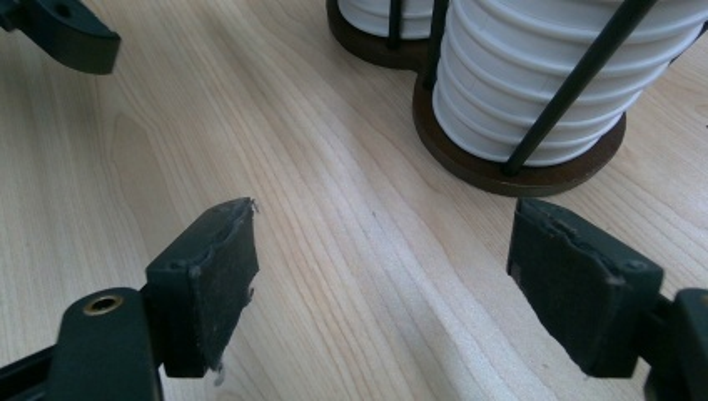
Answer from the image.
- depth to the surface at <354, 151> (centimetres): 19.7
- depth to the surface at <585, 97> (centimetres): 13.0
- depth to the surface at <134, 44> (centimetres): 24.8
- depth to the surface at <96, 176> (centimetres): 20.0
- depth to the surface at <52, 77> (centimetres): 23.8
